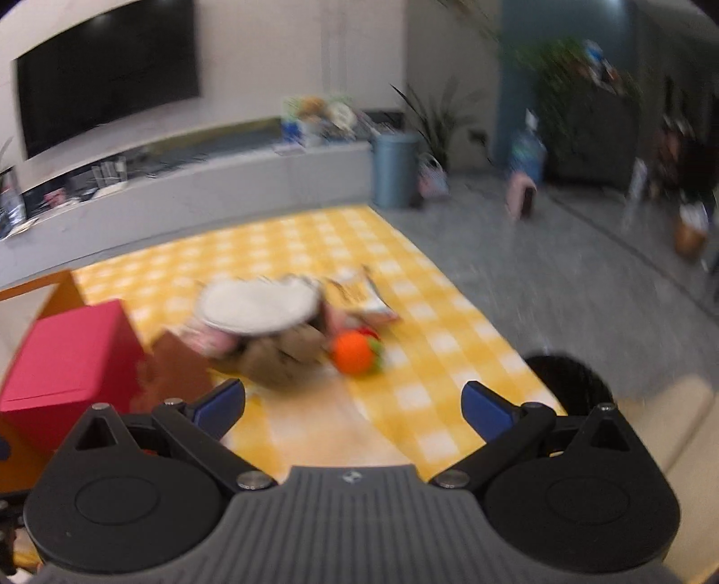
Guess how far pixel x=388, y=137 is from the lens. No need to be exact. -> Approx. 1.53 metres
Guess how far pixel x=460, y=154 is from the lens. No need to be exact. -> Approx. 2.19 metres
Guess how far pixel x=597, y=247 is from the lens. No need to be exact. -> Approx. 1.47 metres
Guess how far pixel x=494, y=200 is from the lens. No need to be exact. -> Approx. 1.91 metres
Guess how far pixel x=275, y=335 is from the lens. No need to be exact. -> Approx. 0.30 metres
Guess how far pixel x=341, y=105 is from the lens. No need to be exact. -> Approx. 1.71 metres
